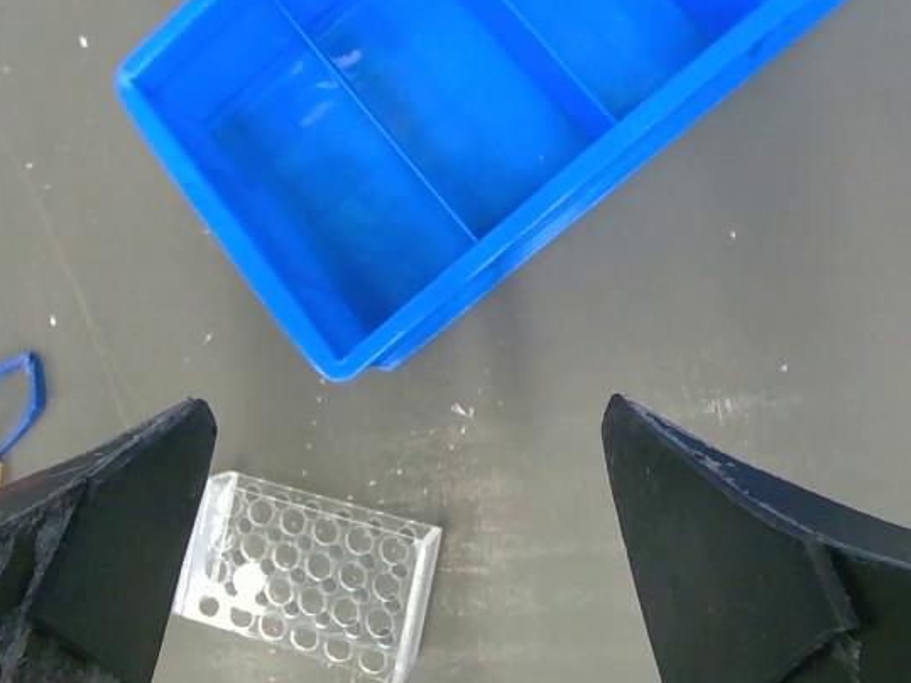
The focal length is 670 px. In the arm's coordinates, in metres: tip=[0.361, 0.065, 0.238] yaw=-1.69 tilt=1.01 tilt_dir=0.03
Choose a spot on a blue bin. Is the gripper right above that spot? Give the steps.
Blue bin: pixel (396, 97)
Spot straight below the gripper: (506, 408)
Error right in the image ≈ -0.059 m
Error up in the image ≈ 0.179 m
Image right, in the arm's axes = (cos(yaw), sin(yaw)) = (cos(-1.69), sin(-1.69)) = (-0.119, -0.993)
Image up, in the arm's axes = (-sin(yaw), cos(yaw)) = (0.993, -0.119)
Move = error right · image right + error up · image up = -0.059 · (-0.119, -0.993) + 0.179 · (0.993, -0.119) = (0.185, 0.037) m
New position = tip + move = (0.361, 0.065) + (0.185, 0.037) = (0.546, 0.102) m
Length of the move = √(0.185² + 0.037²) = 0.189 m
Lined up (within 0.02 m)? 0.189 ≥ 0.02, so no
